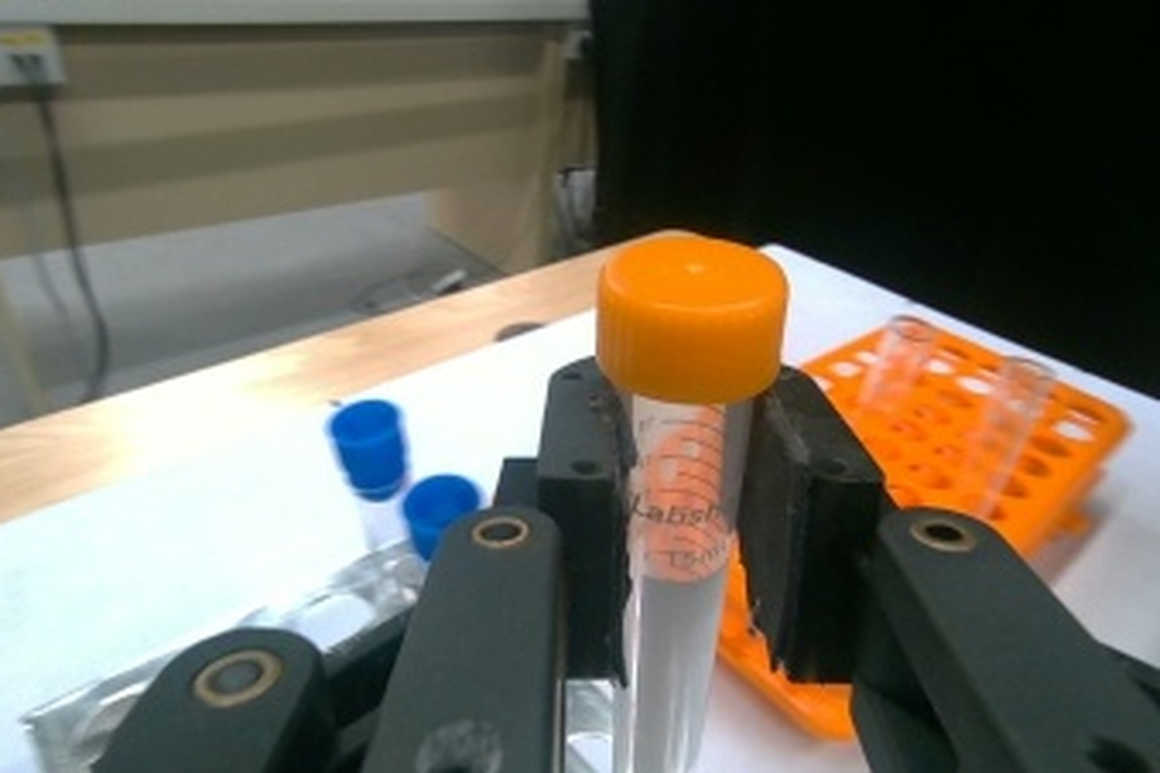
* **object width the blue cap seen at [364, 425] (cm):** 1.4
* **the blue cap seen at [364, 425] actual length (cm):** 2.3
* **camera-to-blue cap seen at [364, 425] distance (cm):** 16.5
